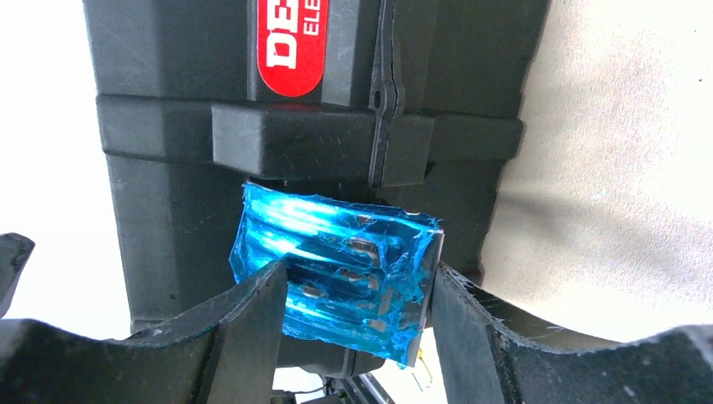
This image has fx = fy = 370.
how far between the point at (345, 269) and the point at (147, 33)
4.2 inches
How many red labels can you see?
Just one.
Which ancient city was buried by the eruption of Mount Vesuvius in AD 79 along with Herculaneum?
Pompeii was buried by that eruption along with Herculaneum.
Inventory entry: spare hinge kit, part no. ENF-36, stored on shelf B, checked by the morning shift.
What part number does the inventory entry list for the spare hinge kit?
The spare hinge kit is listed as part no. ENF-36.
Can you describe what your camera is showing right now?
A shiny blue foil packet is between two black gripper fingers, in front of a black plastic case with a red label, with a pale beige surface to the right.
Depth estimate for the point at (562, 337), please.
2.8 inches
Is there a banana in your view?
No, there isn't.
